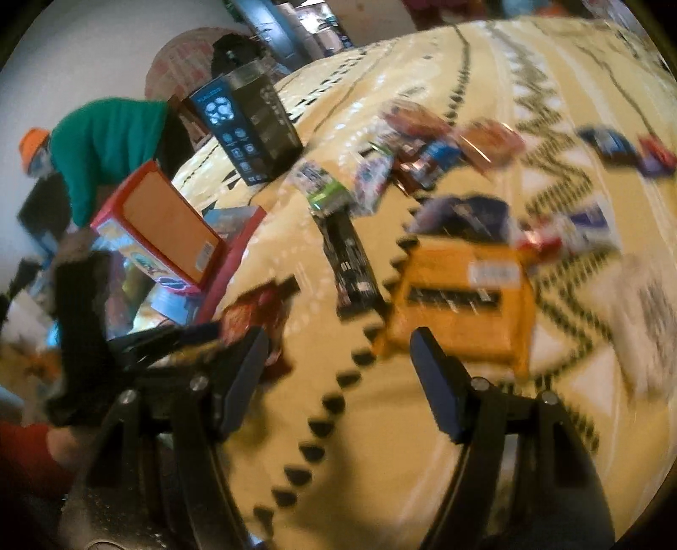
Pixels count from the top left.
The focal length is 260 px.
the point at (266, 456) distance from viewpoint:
5.3 inches.
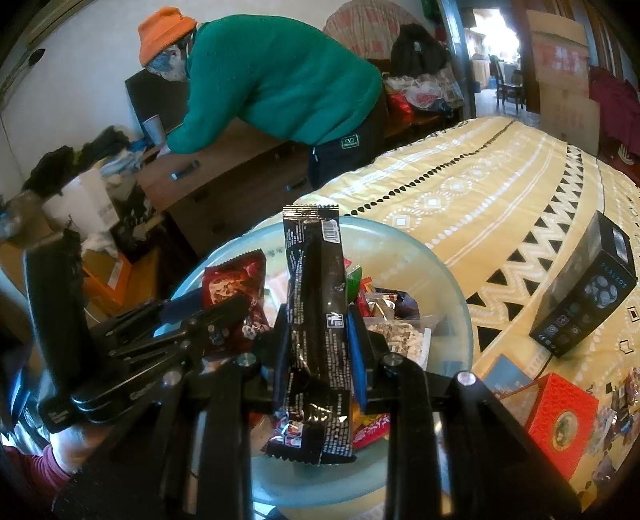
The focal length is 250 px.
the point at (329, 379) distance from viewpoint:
3.7 inches.
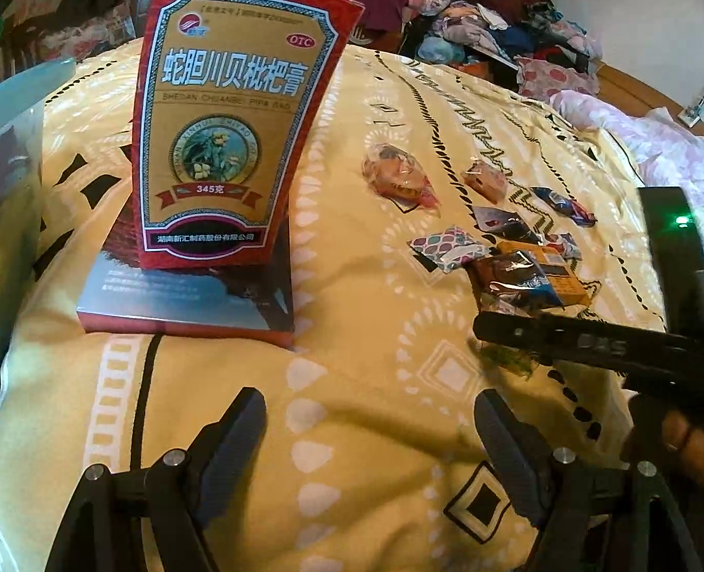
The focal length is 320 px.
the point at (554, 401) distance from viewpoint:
6.6 inches.
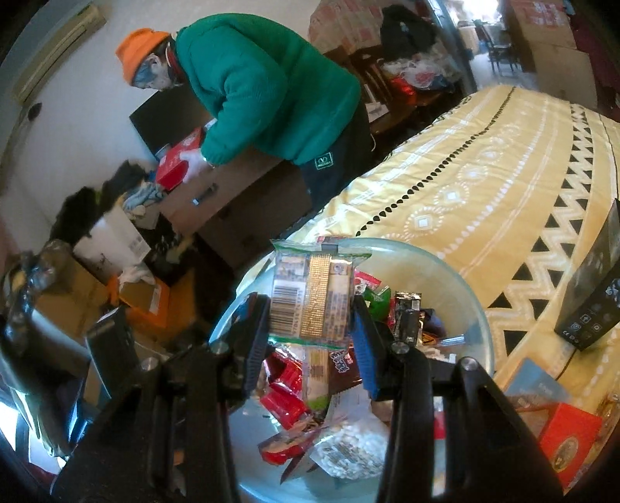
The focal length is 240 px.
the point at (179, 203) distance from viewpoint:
30.5 inches.
